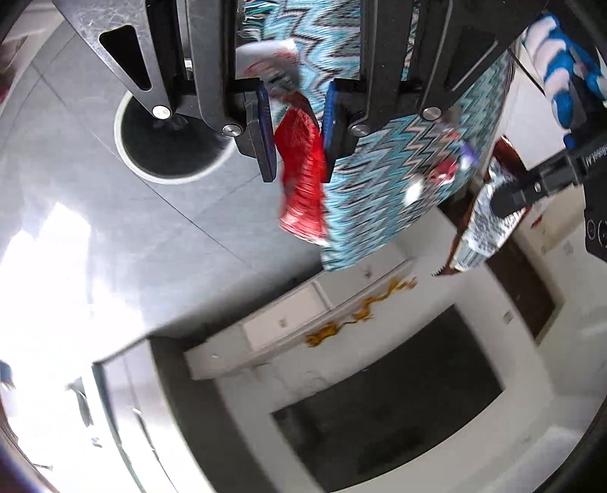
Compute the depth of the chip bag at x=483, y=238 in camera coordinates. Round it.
11 cm
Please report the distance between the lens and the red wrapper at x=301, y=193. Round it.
10 cm
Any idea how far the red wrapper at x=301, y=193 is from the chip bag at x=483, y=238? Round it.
12 cm
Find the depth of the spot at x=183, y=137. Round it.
47 cm
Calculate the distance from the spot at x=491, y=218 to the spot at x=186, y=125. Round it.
58 cm
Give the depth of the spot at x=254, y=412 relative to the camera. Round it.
144 cm
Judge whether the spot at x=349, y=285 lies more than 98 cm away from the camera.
yes
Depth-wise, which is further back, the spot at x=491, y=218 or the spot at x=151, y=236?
the spot at x=151, y=236
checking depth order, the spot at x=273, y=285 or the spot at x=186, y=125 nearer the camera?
the spot at x=186, y=125
